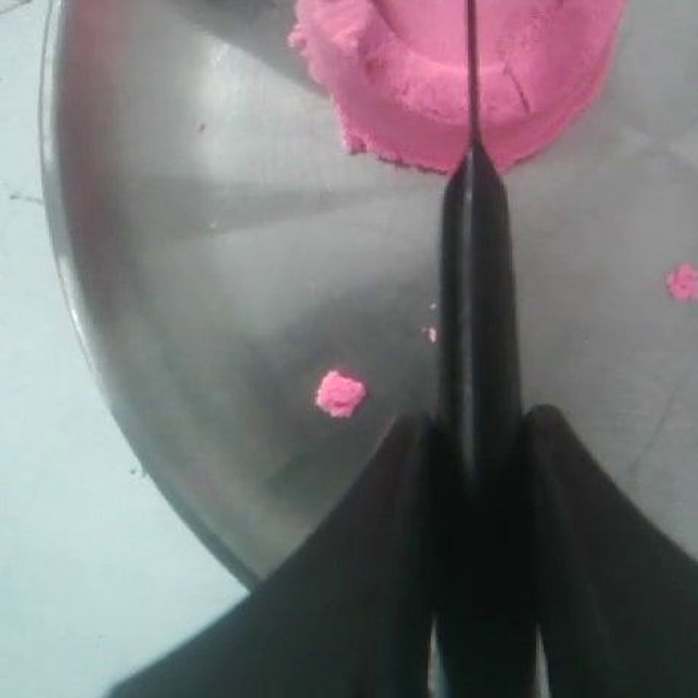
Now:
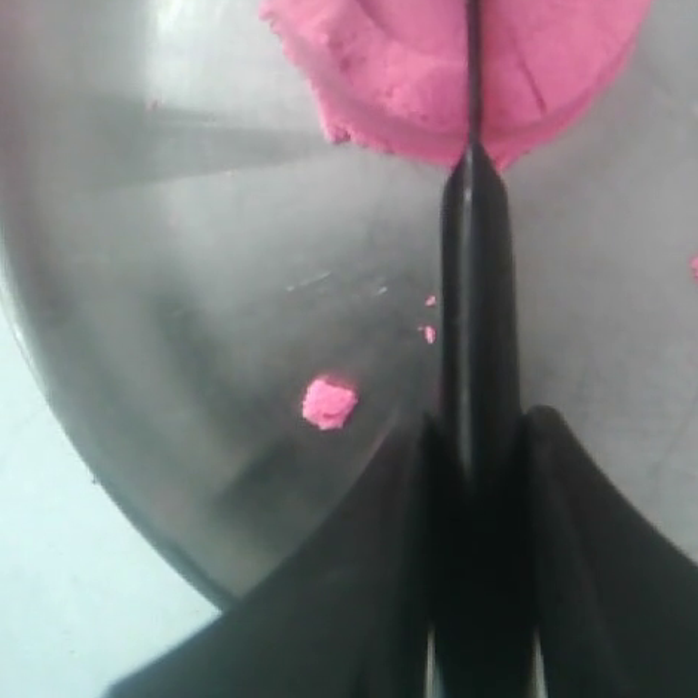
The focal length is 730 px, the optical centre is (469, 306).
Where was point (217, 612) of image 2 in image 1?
[242, 595]
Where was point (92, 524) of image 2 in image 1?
[128, 514]
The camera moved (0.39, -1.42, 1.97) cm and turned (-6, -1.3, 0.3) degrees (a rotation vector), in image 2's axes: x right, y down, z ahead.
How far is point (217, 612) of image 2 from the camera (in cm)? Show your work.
In image 1: (242, 595)
Lens distortion: small
With the camera's turn undone = (242, 595) rotated by (6, 1.3, -0.3) degrees = (269, 509)
Shift in y = 509 − 612 = -103 px
Pixels from centre = 509 − 306 = 203 px
Depth = (focal length × move down − pixels from centre × move ahead) ÷ shift = (730 × (-1.42) − 203 × 1.97) ÷ (-103) = (-1036.6 − 399.91) ÷ (-103) = -1436.51 ÷ (-103) = 13.9 cm
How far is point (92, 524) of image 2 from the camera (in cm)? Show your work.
In image 1: (128, 514)
Lens distortion: small
With the camera's turn undone = (128, 514) rotated by (6, 1.3, -0.3) degrees = (157, 433)
Shift in y = 433 − 524 = -91 px
Pixels from centre = 433 − 306 = 127 px
Depth = (focal length × move down − pixels from centre × move ahead) ÷ shift = (730 × (-1.42) − 127 × 1.97) ÷ (-91) = (-1036.6 − 250.19) ÷ (-91) = -1286.79 ÷ (-91) = 14.1 cm
